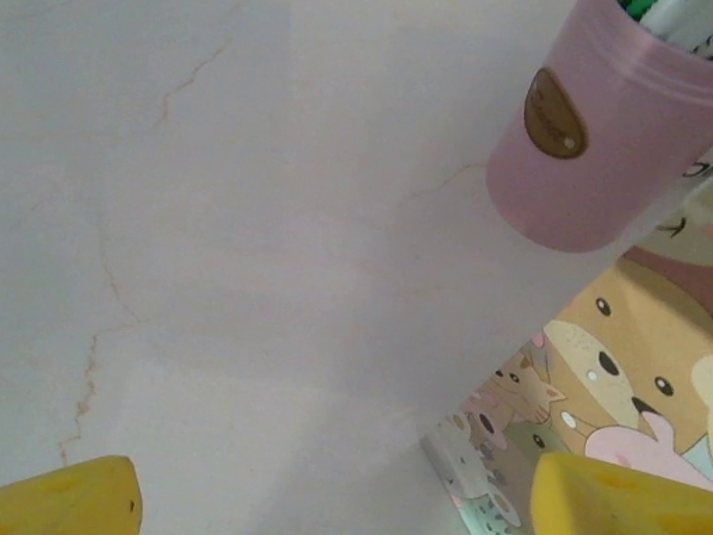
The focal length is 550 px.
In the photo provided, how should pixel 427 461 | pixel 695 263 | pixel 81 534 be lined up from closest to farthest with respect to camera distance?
1. pixel 81 534
2. pixel 695 263
3. pixel 427 461

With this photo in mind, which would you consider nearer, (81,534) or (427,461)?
(81,534)

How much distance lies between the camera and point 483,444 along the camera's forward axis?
0.779 feet

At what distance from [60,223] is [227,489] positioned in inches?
7.57

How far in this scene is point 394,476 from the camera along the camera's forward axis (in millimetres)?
290

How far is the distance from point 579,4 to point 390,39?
19.9 centimetres

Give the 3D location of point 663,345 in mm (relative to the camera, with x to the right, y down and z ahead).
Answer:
(77, 20, 141)

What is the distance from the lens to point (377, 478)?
288 mm

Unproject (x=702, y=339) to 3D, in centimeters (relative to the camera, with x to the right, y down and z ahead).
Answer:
(8.0, 1.7, 13.1)

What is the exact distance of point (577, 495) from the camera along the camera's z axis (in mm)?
79

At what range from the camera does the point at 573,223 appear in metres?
0.352

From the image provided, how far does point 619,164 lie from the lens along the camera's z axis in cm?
30.2

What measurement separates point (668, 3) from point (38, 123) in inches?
14.61

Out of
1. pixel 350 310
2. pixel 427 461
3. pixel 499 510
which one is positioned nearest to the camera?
pixel 499 510

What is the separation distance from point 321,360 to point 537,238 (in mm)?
168

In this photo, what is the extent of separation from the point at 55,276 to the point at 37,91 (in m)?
0.153

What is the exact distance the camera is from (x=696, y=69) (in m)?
0.248

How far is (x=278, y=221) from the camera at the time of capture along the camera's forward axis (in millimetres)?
356

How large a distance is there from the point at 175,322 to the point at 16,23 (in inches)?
11.25

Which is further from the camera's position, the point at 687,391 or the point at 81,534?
the point at 687,391

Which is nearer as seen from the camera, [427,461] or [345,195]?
[427,461]

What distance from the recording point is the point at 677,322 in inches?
5.36

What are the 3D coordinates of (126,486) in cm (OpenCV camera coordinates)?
(-3.8, 3.6, 8.7)
